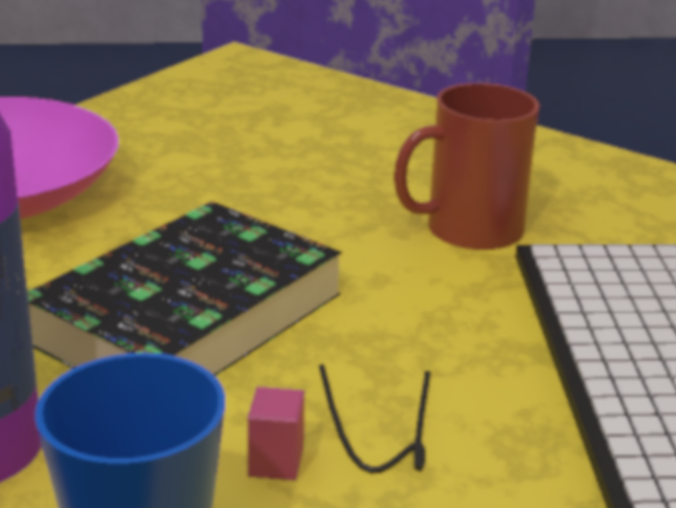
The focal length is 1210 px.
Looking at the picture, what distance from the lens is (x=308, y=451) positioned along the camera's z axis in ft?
2.28

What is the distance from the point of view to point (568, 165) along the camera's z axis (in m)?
1.05

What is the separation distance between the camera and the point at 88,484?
20.53 inches

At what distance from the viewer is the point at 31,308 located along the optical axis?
0.77 m

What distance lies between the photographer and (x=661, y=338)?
774mm

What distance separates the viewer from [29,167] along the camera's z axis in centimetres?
100.0

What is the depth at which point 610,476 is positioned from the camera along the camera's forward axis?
656 millimetres

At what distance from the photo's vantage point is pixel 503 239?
2.978ft

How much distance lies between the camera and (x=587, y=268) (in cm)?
85.3
